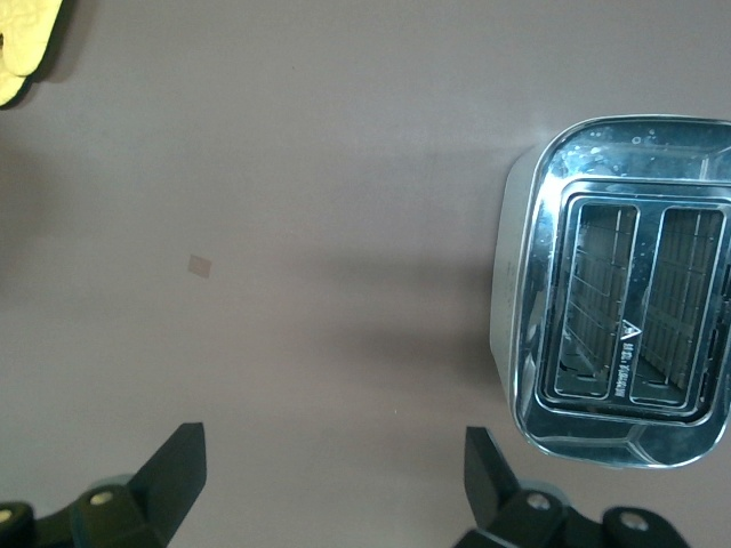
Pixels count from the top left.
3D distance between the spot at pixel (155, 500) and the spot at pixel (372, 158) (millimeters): 427
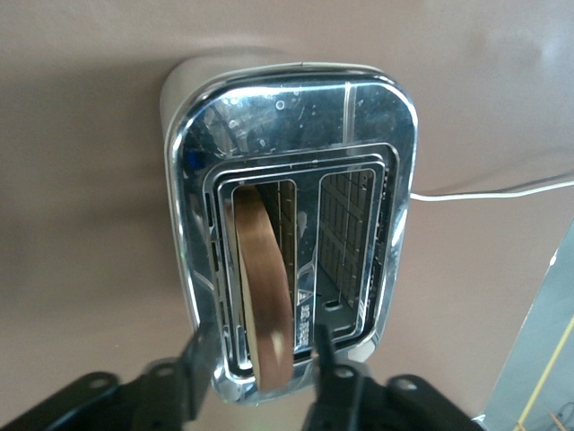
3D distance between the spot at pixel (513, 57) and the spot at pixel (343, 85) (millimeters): 379
